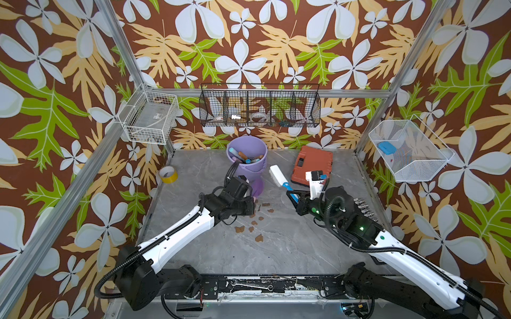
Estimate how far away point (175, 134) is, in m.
1.169
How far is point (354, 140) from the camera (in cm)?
120.7
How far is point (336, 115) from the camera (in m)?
1.063
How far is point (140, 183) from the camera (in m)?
0.942
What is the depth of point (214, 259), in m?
0.838
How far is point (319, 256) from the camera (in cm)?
83.6
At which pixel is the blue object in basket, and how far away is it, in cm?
(387, 147), 86.8 cm
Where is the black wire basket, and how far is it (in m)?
(232, 104), 0.984 m
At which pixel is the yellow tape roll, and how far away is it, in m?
(168, 174), 1.113 m
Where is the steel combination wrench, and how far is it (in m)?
(233, 282), 0.772 m
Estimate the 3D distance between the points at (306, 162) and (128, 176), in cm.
88.3
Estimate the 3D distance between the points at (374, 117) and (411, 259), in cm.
83.1
